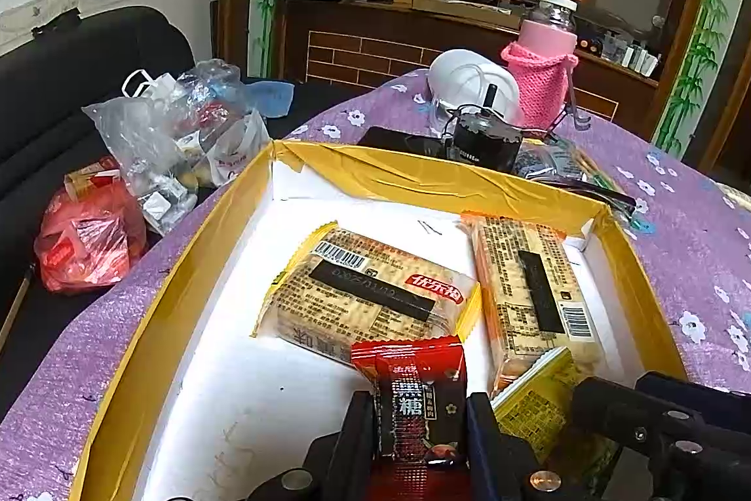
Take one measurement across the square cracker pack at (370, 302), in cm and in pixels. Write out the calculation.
Real span ≈ 9.4 cm
Edges: (281, 273), (466, 334)
Apparent span = √((466 - 281)² + (334 - 273)²) = 195 px
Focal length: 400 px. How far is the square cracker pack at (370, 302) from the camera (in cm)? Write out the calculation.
Depth = focal length · real span / apparent span = 400 · 9.4 / 195 = 19.3 cm
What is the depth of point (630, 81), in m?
0.93
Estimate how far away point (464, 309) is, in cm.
19.7
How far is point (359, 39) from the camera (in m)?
1.02
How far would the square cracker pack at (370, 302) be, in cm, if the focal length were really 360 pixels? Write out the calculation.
Depth = focal length · real span / apparent span = 360 · 9.4 / 195 = 17.4 cm
